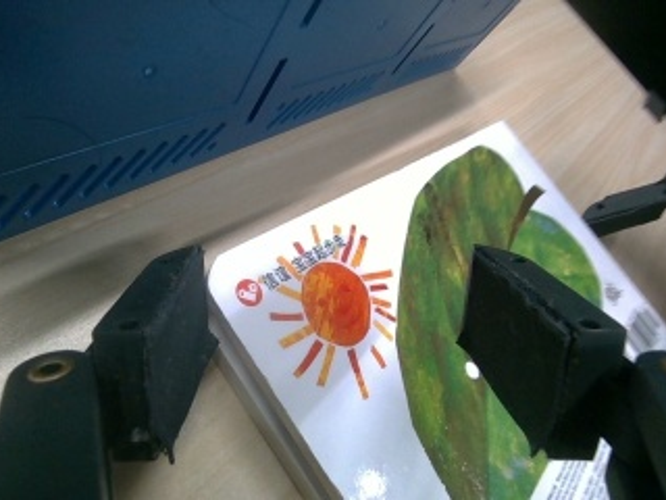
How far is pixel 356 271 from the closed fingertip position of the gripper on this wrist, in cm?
1.7

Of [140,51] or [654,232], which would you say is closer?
[140,51]

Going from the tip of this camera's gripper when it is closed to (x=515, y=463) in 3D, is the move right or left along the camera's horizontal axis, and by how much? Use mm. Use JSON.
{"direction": "right", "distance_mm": 48}

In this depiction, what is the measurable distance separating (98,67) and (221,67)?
0.032 metres

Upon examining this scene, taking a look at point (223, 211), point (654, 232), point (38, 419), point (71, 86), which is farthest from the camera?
point (654, 232)

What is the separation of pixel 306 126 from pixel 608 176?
24.0 centimetres

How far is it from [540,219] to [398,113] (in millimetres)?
77

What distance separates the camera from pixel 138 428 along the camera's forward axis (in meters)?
0.062

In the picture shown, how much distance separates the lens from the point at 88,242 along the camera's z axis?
111 millimetres

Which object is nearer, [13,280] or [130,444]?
[130,444]

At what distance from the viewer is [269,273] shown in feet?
0.359

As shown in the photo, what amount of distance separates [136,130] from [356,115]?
0.376 ft

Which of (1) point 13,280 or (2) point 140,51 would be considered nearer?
(2) point 140,51

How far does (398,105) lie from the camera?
215 mm

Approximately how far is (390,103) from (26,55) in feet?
0.560

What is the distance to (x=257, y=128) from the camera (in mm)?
143

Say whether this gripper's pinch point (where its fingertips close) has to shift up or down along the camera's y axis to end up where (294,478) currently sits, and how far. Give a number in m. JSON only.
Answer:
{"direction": "down", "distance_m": 0.051}

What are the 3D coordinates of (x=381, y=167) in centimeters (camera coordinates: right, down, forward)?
(2.0, -3.4, 18.8)

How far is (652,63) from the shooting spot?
18.89 inches

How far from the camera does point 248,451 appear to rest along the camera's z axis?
4.37 inches

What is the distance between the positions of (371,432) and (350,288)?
0.038 meters

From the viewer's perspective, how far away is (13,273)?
0.098 metres

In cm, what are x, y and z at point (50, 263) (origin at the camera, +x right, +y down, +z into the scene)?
(-6.9, 0.3, 10.3)

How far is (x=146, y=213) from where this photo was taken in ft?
0.403

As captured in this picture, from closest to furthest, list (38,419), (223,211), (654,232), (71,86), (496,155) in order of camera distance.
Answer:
(38,419) → (71,86) → (223,211) → (496,155) → (654,232)

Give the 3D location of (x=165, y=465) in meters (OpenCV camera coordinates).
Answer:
(-0.038, 0.049, 0.099)

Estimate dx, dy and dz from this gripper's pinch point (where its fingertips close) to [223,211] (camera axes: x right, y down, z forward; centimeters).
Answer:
(-3.4, -1.8, 2.4)
